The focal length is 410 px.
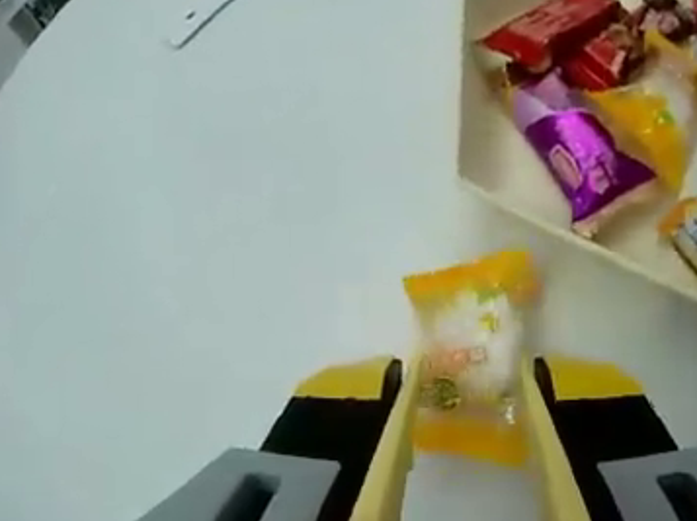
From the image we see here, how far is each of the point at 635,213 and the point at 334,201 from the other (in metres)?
0.13

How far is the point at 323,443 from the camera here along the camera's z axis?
0.255 feet

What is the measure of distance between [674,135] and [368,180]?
0.13 meters

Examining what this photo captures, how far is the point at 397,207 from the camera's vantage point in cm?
17.6

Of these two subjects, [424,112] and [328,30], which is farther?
[328,30]

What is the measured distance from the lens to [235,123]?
0.23 metres

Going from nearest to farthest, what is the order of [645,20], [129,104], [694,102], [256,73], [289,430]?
[289,430]
[694,102]
[645,20]
[256,73]
[129,104]

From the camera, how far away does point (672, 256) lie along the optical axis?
11.7 cm

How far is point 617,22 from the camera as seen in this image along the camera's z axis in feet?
0.48

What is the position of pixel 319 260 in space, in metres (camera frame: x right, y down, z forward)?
(-0.013, 0.000, 0.182)

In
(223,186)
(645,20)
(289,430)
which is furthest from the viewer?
(223,186)

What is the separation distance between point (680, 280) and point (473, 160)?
9.1 cm

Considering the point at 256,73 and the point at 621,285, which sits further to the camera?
the point at 256,73

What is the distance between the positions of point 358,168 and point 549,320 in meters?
0.11

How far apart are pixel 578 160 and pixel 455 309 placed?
0.07 meters

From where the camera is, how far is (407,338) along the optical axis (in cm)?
15.7

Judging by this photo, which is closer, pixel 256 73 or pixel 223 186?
pixel 223 186

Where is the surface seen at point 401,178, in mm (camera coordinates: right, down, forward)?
(23, -36, 180)

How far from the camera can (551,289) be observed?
14.2 centimetres

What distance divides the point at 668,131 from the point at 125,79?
0.40 m

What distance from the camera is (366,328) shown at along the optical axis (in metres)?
0.17

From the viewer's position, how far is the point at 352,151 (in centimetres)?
19.4

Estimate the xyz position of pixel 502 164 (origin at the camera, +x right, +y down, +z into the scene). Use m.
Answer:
(0.061, -0.038, 0.154)
